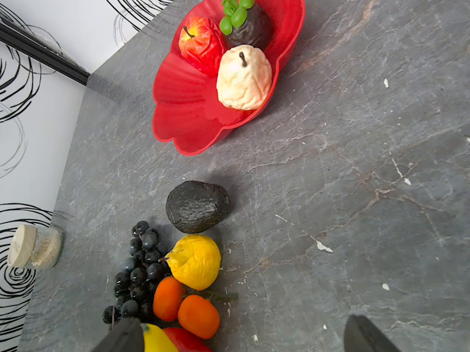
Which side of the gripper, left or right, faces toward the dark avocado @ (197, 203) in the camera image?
left
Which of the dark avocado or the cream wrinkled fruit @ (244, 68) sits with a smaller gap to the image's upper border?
the cream wrinkled fruit
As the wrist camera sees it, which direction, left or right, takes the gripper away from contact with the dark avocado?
right
